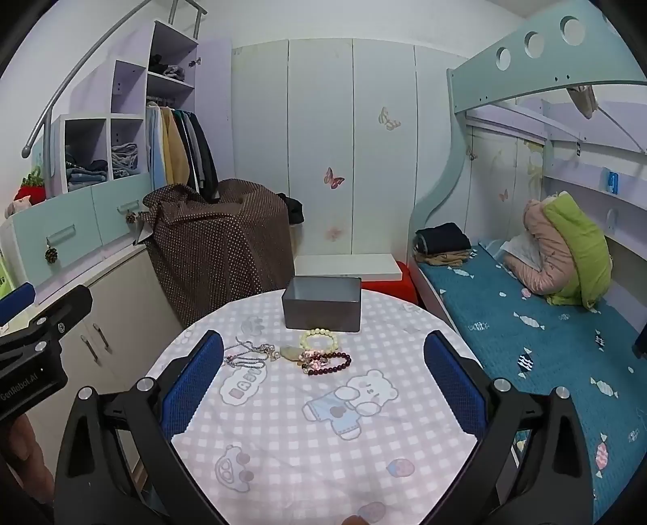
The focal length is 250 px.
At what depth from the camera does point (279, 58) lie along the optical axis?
1157mm

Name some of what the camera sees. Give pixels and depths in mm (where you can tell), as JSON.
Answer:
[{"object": "dark red bead bracelet", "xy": [330, 364]}, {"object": "blue mattress", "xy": [526, 323], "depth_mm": 779}, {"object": "round table", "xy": [283, 436], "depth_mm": 258}, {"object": "pale bead bracelet", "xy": [320, 339]}, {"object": "grey open box", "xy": [322, 304], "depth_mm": 440}, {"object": "pale pendant", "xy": [292, 352], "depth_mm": 402}]

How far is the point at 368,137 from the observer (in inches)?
53.40

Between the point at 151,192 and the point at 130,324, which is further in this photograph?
the point at 151,192

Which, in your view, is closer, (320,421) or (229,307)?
(320,421)

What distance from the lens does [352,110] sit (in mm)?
1292

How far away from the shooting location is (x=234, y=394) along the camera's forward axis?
32.0cm

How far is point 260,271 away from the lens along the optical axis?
2.964 ft

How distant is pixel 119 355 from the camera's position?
638 millimetres

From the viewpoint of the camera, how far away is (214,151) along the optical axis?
134.3 centimetres

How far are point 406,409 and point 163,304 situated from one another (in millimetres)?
1073

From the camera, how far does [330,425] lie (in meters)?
0.274

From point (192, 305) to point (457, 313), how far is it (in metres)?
1.150

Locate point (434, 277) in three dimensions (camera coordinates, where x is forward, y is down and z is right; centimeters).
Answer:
(122.2, 7.8, 58.2)

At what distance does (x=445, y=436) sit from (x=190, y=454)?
1.070ft

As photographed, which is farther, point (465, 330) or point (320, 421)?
point (465, 330)

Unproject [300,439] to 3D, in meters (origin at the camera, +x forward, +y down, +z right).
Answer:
(0.254, 0.222, -0.028)

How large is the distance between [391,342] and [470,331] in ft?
1.931
